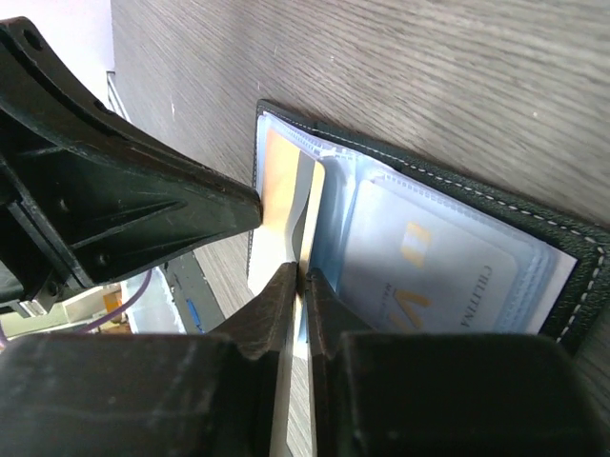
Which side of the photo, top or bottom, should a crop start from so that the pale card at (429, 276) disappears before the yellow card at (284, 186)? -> bottom
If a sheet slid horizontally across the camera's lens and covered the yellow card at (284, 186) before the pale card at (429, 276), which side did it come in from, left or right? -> left
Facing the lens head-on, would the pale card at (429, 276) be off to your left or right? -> left
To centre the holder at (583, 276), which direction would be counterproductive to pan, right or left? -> left
